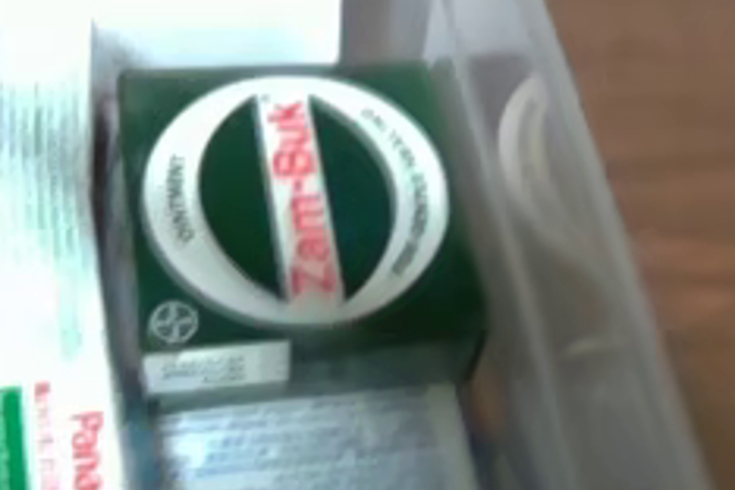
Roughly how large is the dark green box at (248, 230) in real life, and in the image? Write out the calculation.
Actual span ≈ 6.2 cm
Opposite edges: (123, 239), (464, 216)
Apparent span = √((464 - 123)² + (239 - 216)²) = 342 px
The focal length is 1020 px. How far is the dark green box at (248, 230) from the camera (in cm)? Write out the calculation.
Distance from the camera = focal length · actual span / apparent span = 1020 · 6.2 / 342 = 18.5 cm
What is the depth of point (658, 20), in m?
0.30
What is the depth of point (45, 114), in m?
0.19
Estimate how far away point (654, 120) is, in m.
0.29
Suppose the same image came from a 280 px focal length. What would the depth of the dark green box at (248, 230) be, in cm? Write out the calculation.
Distance from the camera = focal length · actual span / apparent span = 280 · 6.2 / 342 = 5.1 cm
